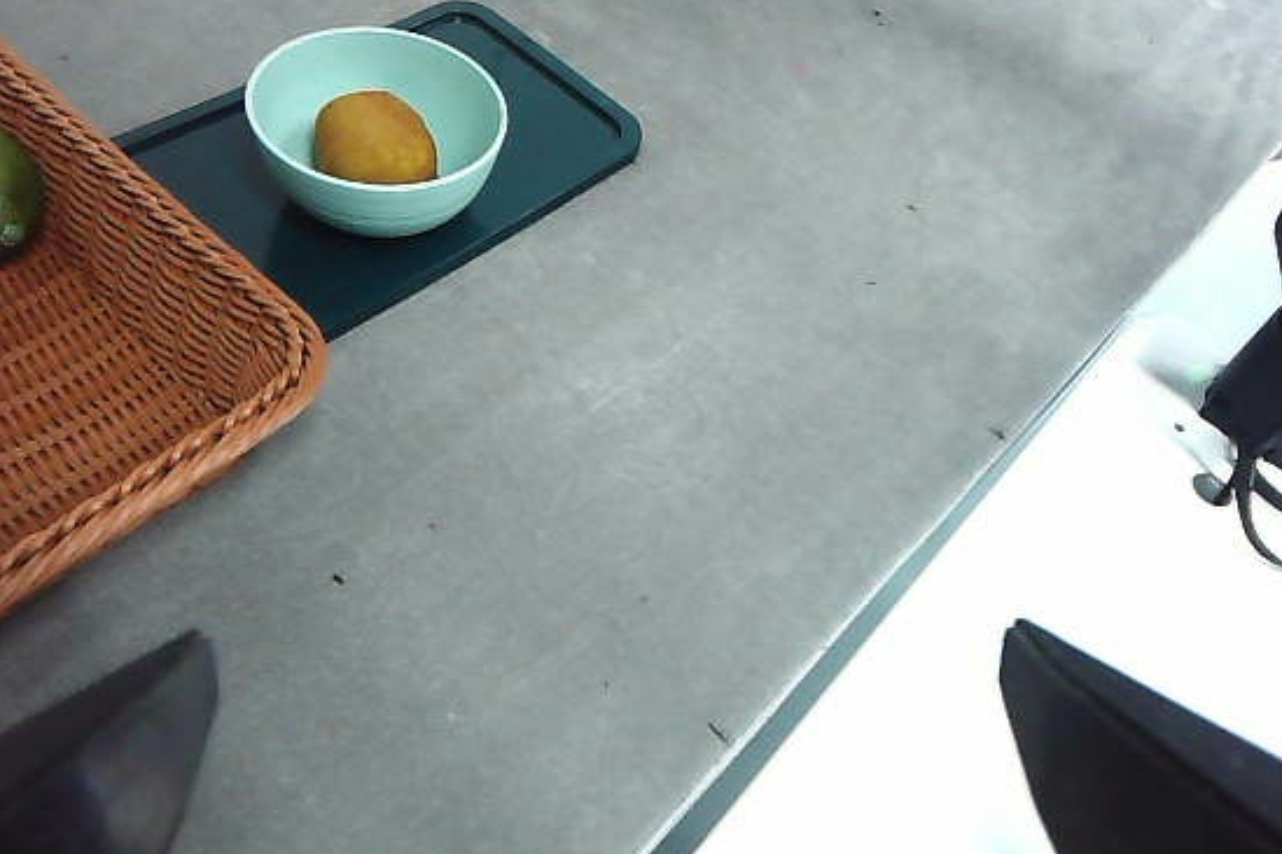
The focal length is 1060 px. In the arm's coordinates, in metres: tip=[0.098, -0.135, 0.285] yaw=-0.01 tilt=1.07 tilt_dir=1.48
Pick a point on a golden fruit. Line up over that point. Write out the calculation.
Golden fruit: at (374, 134)
Going straight down, the gripper lands: below the image
Gap right in the image ≈ -0.086 m
Gap up in the image ≈ 0.362 m
Image right, in the arm's axes = (cos(yaw), sin(yaw)) = (cos(-0.01), sin(-0.01)) = (1.000, -0.010)
Image up, in the arm's axes = (-sin(yaw), cos(yaw)) = (0.010, 1.000)
Move = gap right × image right + gap up × image up = -0.086 × (1.000, -0.010) + 0.362 × (0.010, 1.000) = (-0.082, 0.363) m
Target = tip + move = (0.098, -0.135) + (-0.082, 0.363) = (0.016, 0.228) m
Distance to move = √((-0.082)² + 0.363²) = 0.372 m
Lined up already (within 0.02 m)? 0.372 ≥ 0.02, so no
